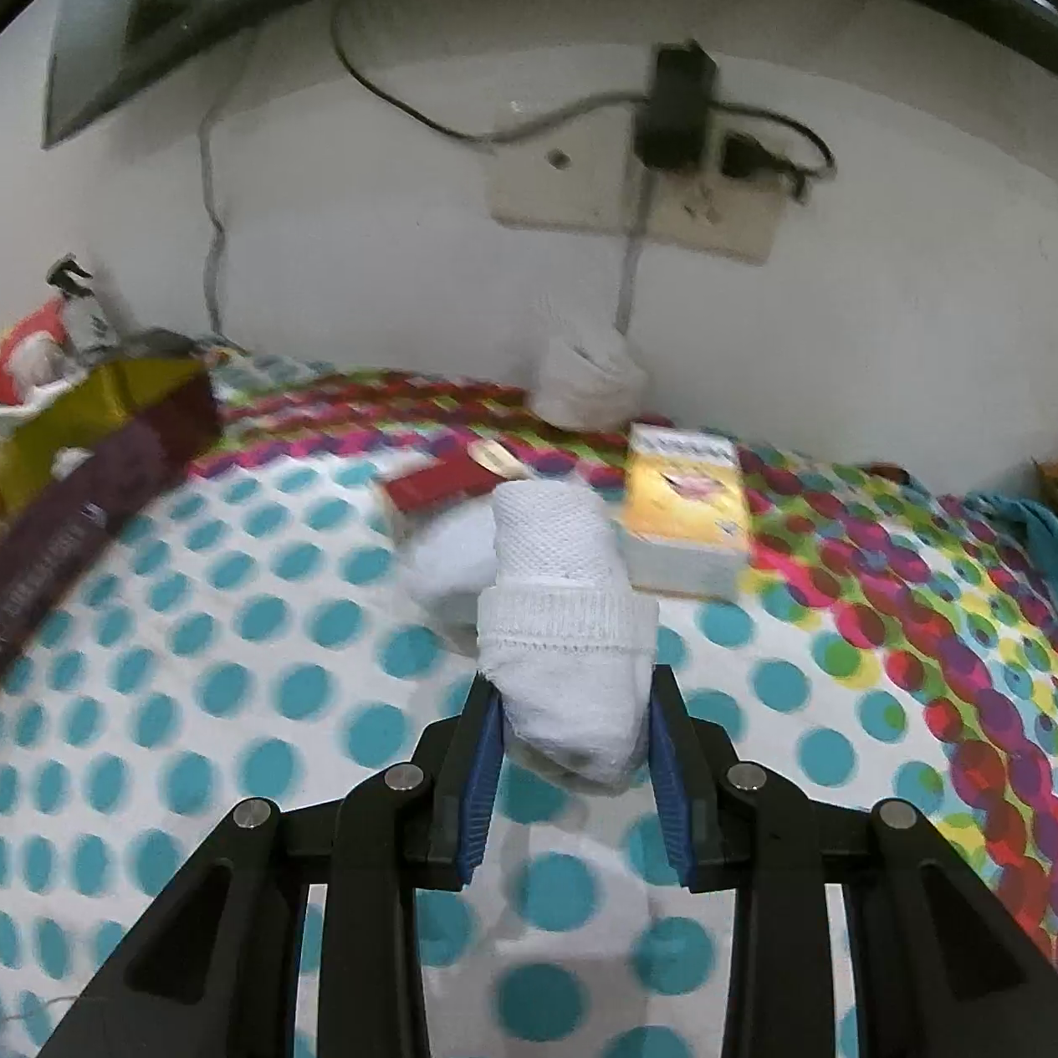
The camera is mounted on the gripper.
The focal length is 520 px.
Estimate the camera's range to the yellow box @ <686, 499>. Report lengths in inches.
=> 8.3 in
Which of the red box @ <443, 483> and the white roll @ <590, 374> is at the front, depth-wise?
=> The red box
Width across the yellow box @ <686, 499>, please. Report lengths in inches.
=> 2.2 in
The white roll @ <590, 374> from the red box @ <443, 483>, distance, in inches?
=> 4.5 in
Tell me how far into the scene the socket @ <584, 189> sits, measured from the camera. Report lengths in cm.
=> 24.8 cm
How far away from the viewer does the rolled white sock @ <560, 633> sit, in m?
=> 0.108 m
